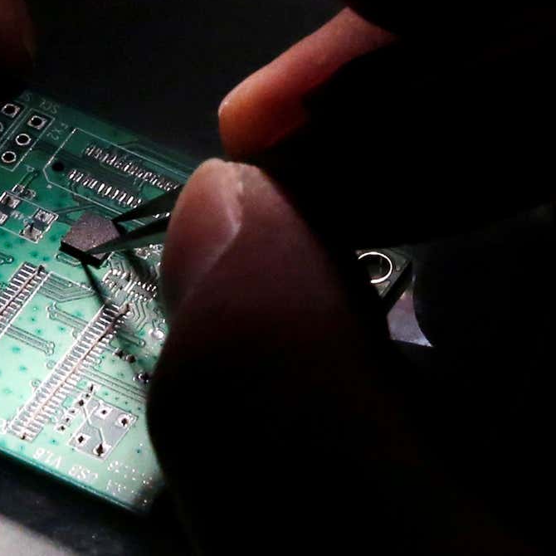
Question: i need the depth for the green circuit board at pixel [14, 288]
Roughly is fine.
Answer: Its depth is about 23 cm.

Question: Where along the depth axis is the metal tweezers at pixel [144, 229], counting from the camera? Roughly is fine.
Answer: Depth: 23 cm.

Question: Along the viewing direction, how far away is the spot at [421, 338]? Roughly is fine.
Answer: Around 23 cm.

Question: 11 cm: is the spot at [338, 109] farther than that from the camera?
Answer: yes

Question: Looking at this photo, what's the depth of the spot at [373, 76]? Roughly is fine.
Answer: Estimated at 20 cm.

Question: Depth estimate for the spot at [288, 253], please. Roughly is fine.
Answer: Roughly 20 cm from the viewpoint.

